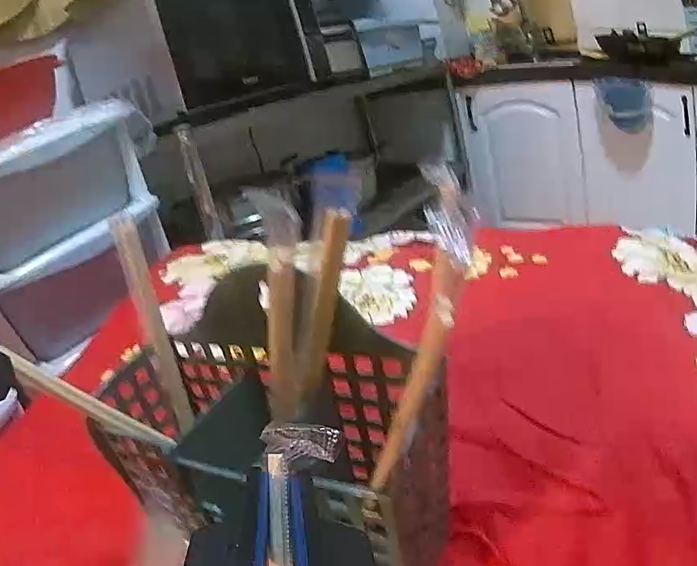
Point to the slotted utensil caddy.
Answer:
(390,392)

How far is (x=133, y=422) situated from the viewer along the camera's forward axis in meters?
0.245

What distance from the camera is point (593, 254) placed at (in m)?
0.513

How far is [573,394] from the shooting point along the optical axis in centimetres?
33.1

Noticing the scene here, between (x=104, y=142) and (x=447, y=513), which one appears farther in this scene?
(x=104, y=142)

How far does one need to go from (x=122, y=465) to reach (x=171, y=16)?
80.7 centimetres

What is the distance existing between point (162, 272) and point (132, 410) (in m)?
0.444

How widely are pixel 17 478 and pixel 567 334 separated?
0.500 metres

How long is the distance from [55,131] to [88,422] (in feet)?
1.855

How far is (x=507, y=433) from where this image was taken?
309 mm

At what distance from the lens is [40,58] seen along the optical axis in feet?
2.065

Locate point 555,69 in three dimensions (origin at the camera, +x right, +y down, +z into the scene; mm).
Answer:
(692, -716, 1474)

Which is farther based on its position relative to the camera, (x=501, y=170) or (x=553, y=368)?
(x=501, y=170)

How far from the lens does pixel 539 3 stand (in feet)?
5.894

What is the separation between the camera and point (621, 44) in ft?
4.441

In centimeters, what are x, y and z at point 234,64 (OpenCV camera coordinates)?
(-20.7, -43.6, 91.8)

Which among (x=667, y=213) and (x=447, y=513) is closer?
(x=447, y=513)

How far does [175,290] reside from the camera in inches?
24.57
